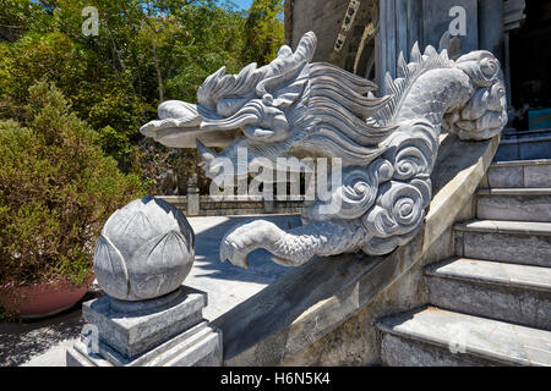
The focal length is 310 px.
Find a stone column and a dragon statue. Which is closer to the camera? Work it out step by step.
Stone column: at (146, 295), depth ≈ 94.7 cm
Dragon statue: at (342, 132), depth ≈ 115.6 cm
Depths: 94.7 < 115.6
Closer to the camera: stone column
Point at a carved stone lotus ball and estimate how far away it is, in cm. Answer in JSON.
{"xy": [143, 251], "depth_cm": 94.6}
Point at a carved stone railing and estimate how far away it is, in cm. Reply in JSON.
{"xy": [355, 284], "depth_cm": 114.7}
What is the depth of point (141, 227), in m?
0.964
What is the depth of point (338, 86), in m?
1.133
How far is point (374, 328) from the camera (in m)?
1.207
